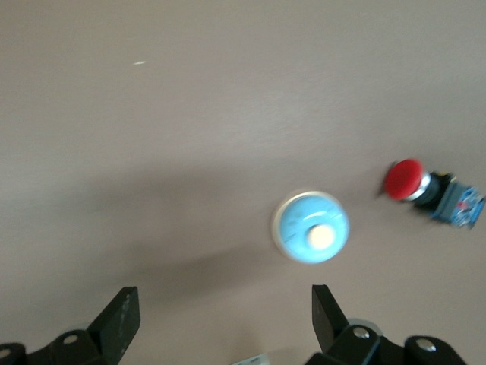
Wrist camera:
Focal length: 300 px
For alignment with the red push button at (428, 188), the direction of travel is right.
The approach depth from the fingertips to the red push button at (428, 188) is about 9 cm.
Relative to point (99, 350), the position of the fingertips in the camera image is higher.
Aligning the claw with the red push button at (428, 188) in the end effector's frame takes 17 cm right and 4 cm up.
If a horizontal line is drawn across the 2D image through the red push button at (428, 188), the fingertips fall below it.
